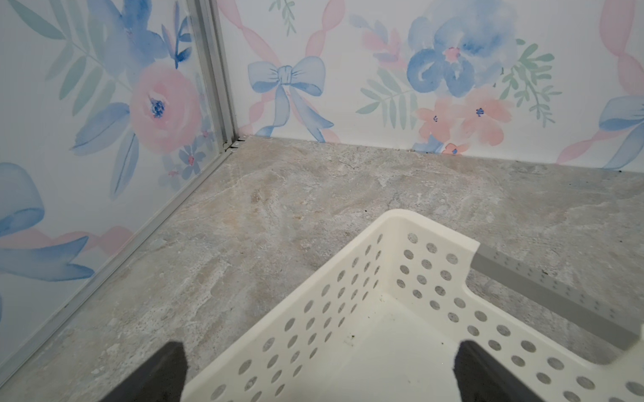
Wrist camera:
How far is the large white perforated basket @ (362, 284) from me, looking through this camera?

The distance between the lens and the large white perforated basket @ (362, 284) is 226 mm.

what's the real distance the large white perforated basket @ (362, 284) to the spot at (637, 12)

From the large white perforated basket @ (362, 284) to the spot at (637, 12) it is 493 mm.

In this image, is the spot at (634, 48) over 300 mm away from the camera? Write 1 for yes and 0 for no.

1

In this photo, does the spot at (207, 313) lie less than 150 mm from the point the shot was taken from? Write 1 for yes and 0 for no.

0

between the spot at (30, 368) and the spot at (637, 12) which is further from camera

Given the spot at (30, 368) and the spot at (637, 12), the farther one from the lens is the spot at (637, 12).

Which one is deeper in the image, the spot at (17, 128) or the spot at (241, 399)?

Checking the spot at (241, 399) against the spot at (17, 128), the farther from the camera turns out to be the spot at (17, 128).

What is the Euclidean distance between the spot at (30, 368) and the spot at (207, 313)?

As the crow flies, the spot at (30, 368) to the spot at (207, 313) is 132 mm.

